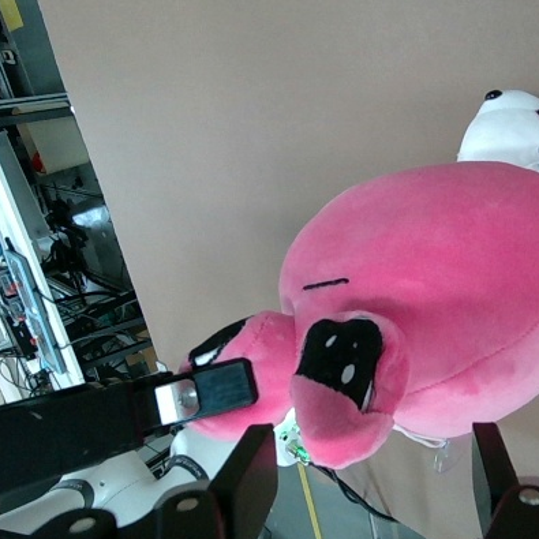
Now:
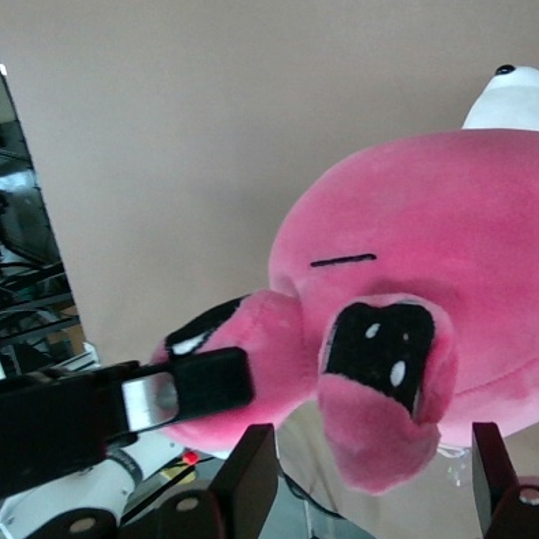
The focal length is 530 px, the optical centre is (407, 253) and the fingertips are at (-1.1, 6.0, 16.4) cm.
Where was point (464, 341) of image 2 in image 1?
[415, 347]
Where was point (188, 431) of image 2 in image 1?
[209, 425]
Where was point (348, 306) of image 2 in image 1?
[316, 322]
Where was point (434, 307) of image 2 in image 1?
[383, 321]
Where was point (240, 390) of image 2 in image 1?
[247, 393]
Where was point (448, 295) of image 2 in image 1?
[401, 310]
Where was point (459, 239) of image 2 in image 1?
[411, 263]
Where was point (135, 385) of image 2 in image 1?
[165, 389]
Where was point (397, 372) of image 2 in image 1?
[348, 372]
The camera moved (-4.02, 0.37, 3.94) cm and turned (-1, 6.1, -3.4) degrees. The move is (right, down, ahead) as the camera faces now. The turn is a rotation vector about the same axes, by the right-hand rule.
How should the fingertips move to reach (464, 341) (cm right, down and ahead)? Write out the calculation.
Match in image 1: (415, 347)
Lens distortion: small
With the camera's turn undone = (415, 347) rotated by (1, -6.1, 3.4) degrees = (353, 337)
Parallax in x = 353 − 464 = -111 px
Pixels from centre = 353 − 407 = -54 px
Depth = (focal length × move right − pixels from centre × move ahead) / parallax = (530 × (-4.02) − (-54) × 3.94) / (-111) = (-2130.6 − (-212.76)) / (-111) = -1917.84 / (-111) = 17.3 cm
Right of the camera = (x − centre x) × depth / focal length = (464 − 407) × 17.3 / 530 = 1.9 cm
Down from the camera = (y − centre y) × depth / focal length = (341 − 253) × 17.3 / 530 = 2.9 cm
Offset = (right, down, depth) − fingertips = (1.9, 2.9, 17.3) − (-1.1, 6.0, 16.4) = (3.0, -3.1, 0.9) cm
Between the fingers? no
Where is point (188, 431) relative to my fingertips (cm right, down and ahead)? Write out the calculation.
Match in image 1: (209, 425)
Lens distortion: small
With the camera's turn undone = (209, 425) rotated by (1, -6.1, 3.4) degrees = (133, 409)
Parallax in x = 133 − 188 = -55 px
Pixels from centre = 133 − 407 = -274 px
Depth = (focal length × move right − pixels from centre × move ahead) / parallax = (530 × (-4.02) − (-274) × 3.94) / (-55) = (-2130.6 − (-1079.56)) / (-55) = -1051.04 / (-55) = 19.1 cm
Right of the camera = (x − centre x) × depth / focal length = (188 − 407) × 19.1 / 530 = -7.9 cm
Down from the camera = (y − centre y) × depth / focal length = (431 − 253) × 19.1 / 530 = 6.4 cm
Offset = (right, down, depth) − fingertips = (-7.9, 6.4, 19.1) − (-1.1, 6.0, 16.4) = (-6.8, 0.4, 2.7) cm
Between the fingers? no
